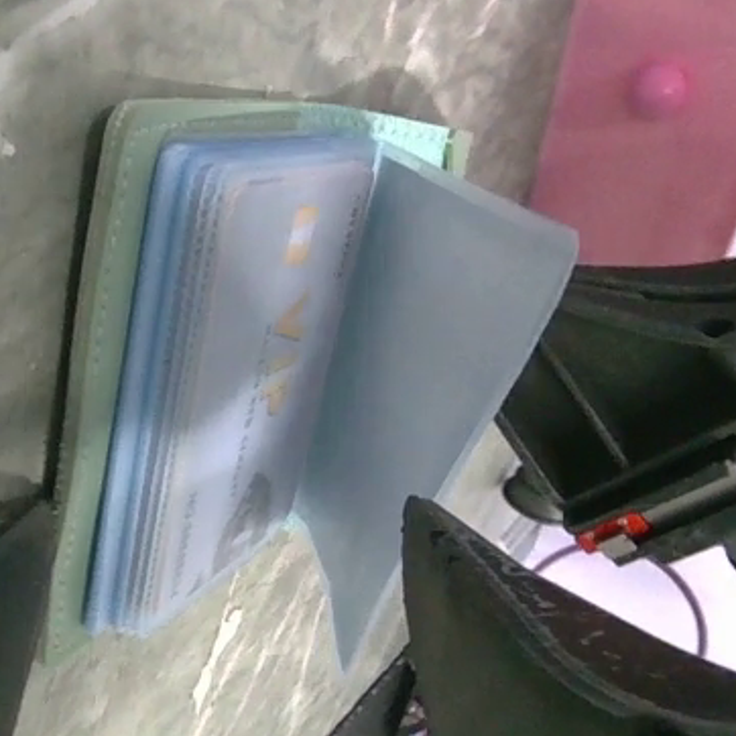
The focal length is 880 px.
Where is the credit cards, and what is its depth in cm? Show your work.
Position in the image: (257, 373)
Edge pixels: (184, 606), (273, 132)
Apparent size = sqrt((273 - 184)^2 + (606 - 132)^2) = 482 px
Physical size: about 9.7 cm
Distance = focal length * physical size / apparent size = 880 * 9.7 / 482 = 17.7 cm
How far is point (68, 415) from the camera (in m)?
0.15
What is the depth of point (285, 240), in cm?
15.3
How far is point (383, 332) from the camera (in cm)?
18.7
